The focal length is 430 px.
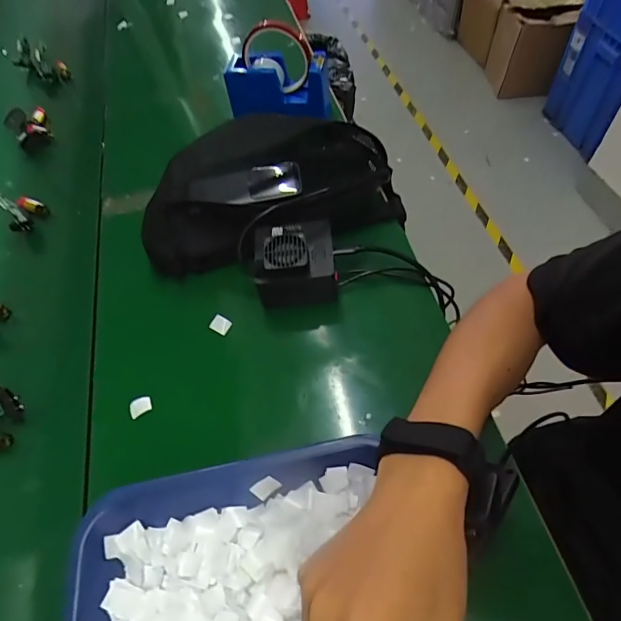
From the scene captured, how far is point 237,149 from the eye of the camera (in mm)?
482

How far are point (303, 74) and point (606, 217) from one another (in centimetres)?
135.8

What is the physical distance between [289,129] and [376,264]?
181mm

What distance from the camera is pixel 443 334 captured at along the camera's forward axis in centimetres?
40.7

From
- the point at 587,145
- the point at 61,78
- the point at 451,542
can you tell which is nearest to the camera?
the point at 451,542

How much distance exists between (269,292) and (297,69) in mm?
314

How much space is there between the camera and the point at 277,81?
1.815 feet

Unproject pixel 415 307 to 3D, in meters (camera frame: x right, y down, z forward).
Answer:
(0.105, -0.003, 0.427)

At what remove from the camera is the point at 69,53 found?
3.704 ft

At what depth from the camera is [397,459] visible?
25.9cm

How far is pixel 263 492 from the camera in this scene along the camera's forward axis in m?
0.329

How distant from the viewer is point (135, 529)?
0.326m

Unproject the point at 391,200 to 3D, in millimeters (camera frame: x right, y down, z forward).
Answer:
(94, -128, 499)

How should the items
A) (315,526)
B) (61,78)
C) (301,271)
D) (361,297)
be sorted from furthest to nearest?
(61,78) > (361,297) > (301,271) > (315,526)

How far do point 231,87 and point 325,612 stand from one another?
0.555 meters

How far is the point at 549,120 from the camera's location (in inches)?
74.07

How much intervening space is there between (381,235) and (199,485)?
0.308 metres

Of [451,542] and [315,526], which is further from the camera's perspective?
[315,526]

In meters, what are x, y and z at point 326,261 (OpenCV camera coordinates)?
(0.015, -0.046, 0.410)

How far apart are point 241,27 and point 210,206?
719 millimetres

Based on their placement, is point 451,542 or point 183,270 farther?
point 183,270

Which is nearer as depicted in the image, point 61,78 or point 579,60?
point 61,78

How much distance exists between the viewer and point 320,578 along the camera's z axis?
0.692 ft
